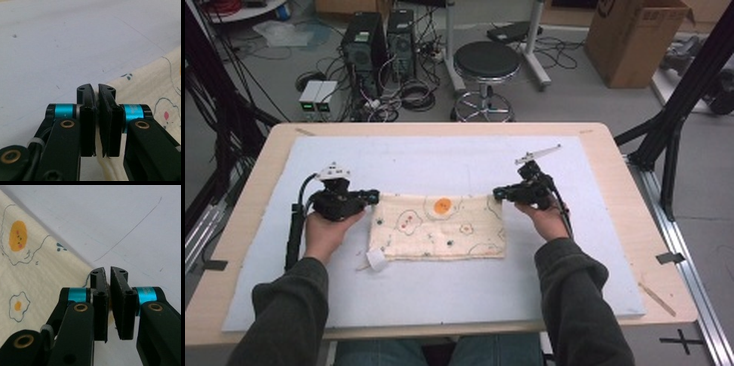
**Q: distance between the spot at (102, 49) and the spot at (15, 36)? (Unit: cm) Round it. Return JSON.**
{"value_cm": 12}

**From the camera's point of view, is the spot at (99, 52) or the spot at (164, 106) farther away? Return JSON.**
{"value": "spot at (99, 52)"}

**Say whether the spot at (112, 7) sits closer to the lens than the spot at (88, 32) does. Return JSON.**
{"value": false}

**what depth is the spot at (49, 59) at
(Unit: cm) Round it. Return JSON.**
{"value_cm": 20}

